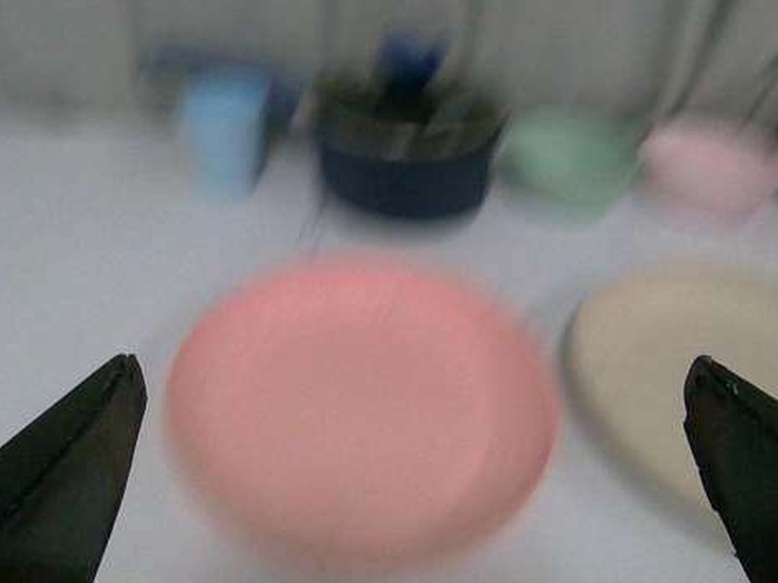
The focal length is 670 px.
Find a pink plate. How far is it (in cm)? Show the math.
Location: (363, 411)
Edge pixels: (165, 416), (557, 416)
Size in pixels = 557 - 165 = 392 px
True size ≈ 21.2 cm
Distance = focal length × true size / size in pixels = 670 × 21.2 / 392 = 36.2 cm
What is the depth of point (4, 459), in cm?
7.5
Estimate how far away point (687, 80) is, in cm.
61.1
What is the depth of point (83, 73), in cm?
66.0
